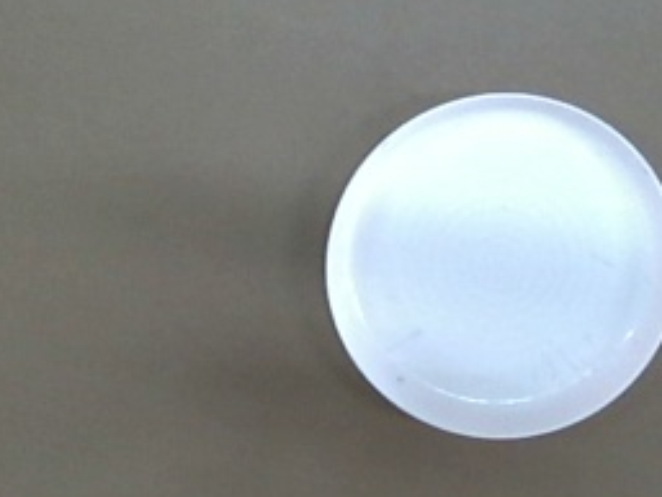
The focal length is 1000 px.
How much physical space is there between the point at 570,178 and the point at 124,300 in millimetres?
252

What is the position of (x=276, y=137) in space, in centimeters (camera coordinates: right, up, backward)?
(-2.9, 5.9, -53.6)

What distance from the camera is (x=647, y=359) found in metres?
0.528

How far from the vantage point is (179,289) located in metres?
0.555

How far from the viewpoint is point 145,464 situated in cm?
57.6

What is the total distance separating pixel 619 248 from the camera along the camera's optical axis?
530 millimetres

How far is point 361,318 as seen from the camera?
0.545m

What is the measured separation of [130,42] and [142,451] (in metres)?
0.230

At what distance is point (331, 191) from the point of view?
0.539 meters

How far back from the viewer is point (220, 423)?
0.568 meters

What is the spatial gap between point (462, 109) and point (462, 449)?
0.190 meters

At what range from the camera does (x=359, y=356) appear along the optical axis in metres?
0.539

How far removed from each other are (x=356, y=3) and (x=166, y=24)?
0.101 m

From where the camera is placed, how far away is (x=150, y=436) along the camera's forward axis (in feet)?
1.878

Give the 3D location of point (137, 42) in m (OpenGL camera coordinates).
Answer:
(-0.102, 0.109, -0.531)

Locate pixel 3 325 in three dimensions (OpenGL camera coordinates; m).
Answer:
(-0.184, -0.044, -0.566)

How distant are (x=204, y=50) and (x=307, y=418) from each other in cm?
21.1

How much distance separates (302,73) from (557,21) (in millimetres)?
136
